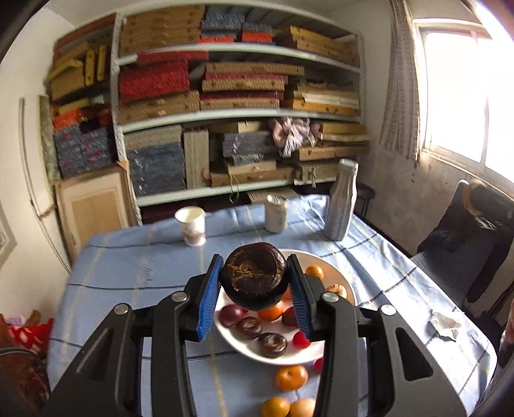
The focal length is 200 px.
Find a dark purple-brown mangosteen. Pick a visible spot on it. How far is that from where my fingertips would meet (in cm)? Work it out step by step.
Where the fingertips would meet: pixel (253, 262), depth ~ 13.1 cm
Dark purple-brown mangosteen: pixel (254, 281), depth ~ 10.2 cm
Forward = object depth - fingertip depth = 10.2 - 13.1 = -2.9 cm
Right of the fingertips ~ 0.0 cm
Down from the fingertips ~ 0.3 cm
Total distance = sqrt(forward**2 + right**2 + down**2) = sqrt((-2.9)**2 + 0.0**2 + 0.3**2) = 2.9 cm
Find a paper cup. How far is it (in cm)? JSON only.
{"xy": [191, 225], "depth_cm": 46.2}
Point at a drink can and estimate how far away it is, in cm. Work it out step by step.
Location: (276, 213)
Edges: (274, 233), (276, 196)
Apparent size = sqrt((276 - 274)**2 + (233 - 196)**2) = 37 px
True size ~ 10.2 cm
Depth = focal length * true size / apparent size = 200 * 10.2 / 37 = 55.1 cm
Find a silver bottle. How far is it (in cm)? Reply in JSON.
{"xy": [341, 199], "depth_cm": 46.4}
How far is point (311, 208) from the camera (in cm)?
65.5
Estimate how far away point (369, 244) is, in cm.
47.4
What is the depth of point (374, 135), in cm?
138.1
